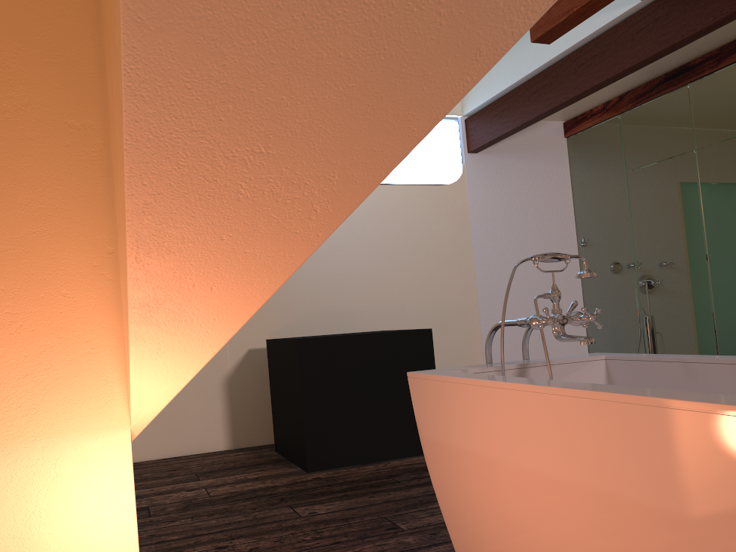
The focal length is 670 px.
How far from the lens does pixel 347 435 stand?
12.7 feet

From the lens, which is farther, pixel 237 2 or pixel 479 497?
pixel 479 497

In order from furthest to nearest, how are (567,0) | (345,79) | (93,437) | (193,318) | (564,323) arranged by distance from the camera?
(567,0), (564,323), (93,437), (193,318), (345,79)

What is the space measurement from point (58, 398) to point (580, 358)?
1666mm

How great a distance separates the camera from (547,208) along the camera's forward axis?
19.4 feet

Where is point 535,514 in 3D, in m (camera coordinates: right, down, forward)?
(0.41, 0.59, 1.62)

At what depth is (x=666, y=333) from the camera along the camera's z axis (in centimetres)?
506

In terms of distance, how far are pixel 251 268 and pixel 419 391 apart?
3.54ft

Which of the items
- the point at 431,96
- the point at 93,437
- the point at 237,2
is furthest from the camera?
the point at 93,437

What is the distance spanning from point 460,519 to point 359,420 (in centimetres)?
194

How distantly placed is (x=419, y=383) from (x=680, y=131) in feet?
12.2

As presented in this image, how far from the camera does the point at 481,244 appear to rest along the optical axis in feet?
18.4

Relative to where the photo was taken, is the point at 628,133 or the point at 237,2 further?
the point at 628,133

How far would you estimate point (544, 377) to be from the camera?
7.43ft

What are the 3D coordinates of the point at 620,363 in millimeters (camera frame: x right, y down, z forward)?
(874, 303, 2300)

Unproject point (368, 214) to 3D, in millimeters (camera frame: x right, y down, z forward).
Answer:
(6, -486, 5287)

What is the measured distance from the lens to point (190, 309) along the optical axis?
130 cm

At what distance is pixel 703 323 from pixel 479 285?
1.70 m

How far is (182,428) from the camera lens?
462 cm

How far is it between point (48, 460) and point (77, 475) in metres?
0.08

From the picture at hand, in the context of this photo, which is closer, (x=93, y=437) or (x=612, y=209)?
(x=93, y=437)

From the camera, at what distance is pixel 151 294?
1223 mm

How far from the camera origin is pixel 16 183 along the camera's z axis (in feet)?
5.46
